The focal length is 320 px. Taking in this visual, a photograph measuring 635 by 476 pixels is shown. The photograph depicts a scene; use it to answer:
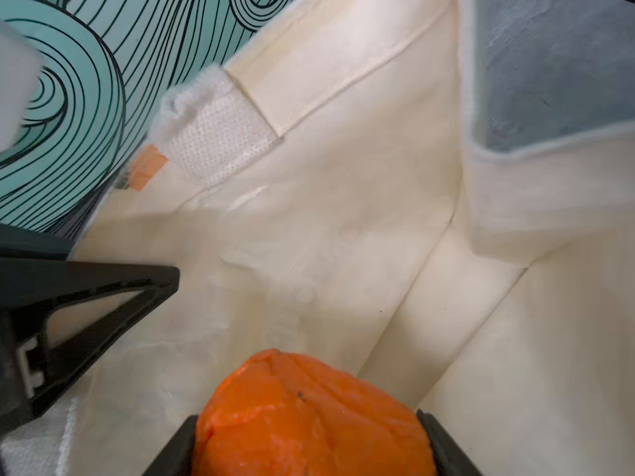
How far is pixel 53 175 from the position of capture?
41.8cm

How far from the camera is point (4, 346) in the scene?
0.094 metres

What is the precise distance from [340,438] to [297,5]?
0.112m

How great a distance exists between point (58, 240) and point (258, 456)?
0.123m

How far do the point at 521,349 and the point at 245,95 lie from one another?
246 mm

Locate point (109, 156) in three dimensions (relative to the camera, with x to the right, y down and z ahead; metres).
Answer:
(-0.295, -0.107, 0.450)

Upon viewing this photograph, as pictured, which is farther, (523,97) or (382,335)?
(523,97)

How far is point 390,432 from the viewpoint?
7.4cm

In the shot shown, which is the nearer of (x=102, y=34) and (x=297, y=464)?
(x=297, y=464)

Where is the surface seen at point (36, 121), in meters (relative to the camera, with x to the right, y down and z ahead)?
(-0.330, -0.128, 0.371)

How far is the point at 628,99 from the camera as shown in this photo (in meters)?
0.338

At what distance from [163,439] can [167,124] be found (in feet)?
0.463

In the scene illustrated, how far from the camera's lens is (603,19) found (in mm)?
374

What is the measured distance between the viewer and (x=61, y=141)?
40.1 centimetres

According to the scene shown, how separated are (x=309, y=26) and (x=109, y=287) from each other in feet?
0.396

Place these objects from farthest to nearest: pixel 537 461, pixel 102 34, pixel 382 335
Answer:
1. pixel 102 34
2. pixel 382 335
3. pixel 537 461

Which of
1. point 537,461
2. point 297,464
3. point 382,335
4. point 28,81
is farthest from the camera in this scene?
point 382,335

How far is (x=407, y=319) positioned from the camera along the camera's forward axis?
31.4 centimetres

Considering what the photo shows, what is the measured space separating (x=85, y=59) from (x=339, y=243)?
1.206 ft

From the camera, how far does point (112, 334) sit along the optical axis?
5.35 inches

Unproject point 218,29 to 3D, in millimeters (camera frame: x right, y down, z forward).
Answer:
(-136, -266, 444)

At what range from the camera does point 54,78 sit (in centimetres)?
35.9

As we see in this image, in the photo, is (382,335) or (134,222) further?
(382,335)
